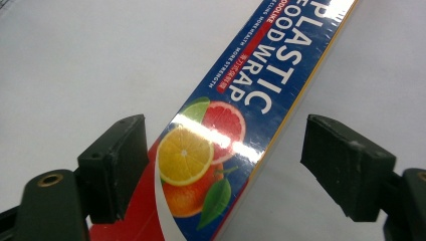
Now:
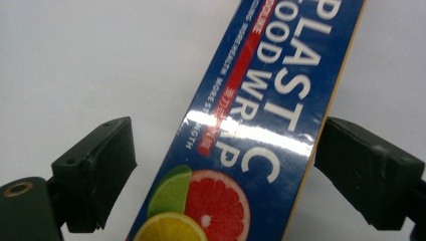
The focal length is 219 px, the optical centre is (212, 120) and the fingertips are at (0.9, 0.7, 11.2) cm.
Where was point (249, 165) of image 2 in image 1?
[250, 101]
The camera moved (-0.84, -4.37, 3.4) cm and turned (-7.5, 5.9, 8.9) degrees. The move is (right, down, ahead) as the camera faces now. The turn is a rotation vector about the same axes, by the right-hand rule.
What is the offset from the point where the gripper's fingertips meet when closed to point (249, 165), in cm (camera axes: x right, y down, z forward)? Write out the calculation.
Match in image 1: (250, 101)
Lens distortion: small
Without the rotation = (250, 101) rotated by (7.5, -5.9, -8.9) degrees = (222, 68)
Disparity in y = 68 − 165 = -97 px
Pixels from centre = 68 − 120 = -52 px
Depth = (focal length × move down − pixels from centre × move ahead) / disparity = (219 × (-4.37) − (-52) × 3.4) / (-97) = (-957.03 − (-176.8)) / (-97) = -780.23 / (-97) = 8.0 cm
Right of the camera = (x − centre x) × depth / focal length = (249 − 212) × 8.0 / 219 = 1.4 cm
Down from the camera = (y − centre y) × depth / focal length = (165 − 120) × 8.0 / 219 = 1.6 cm
Offset = (right, down, depth) − fingertips = (1.4, 1.6, 8.0) − (0.9, 0.7, 11.2) = (0.5, 0.9, -3.2) cm
If I closed now, would that point be between the fingertips? maybe
